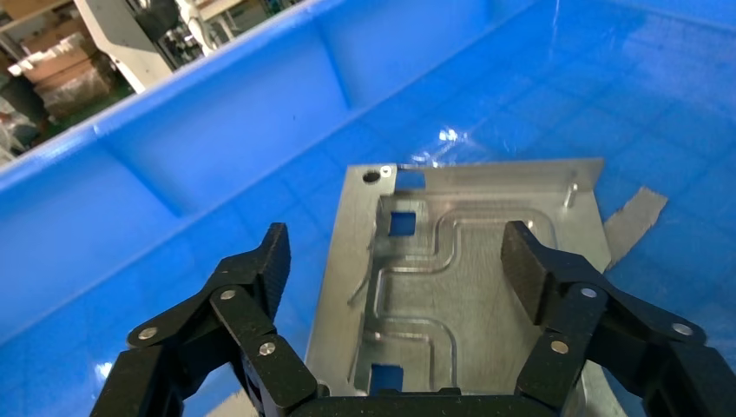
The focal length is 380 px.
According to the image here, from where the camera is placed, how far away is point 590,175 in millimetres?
242
